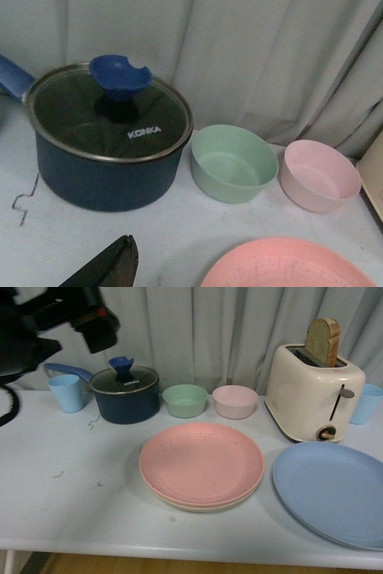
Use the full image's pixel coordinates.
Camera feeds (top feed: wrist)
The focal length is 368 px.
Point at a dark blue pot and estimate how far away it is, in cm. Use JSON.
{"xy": [104, 175], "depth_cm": 35.2}
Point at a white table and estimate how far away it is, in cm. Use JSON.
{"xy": [7, 257], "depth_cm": 33.1}
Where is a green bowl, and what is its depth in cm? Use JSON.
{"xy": [232, 163], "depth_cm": 52.7}
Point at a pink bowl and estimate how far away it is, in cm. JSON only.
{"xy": [319, 175], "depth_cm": 56.7}
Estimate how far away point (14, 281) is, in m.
0.318
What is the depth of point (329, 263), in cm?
41.9
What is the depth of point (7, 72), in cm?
38.7
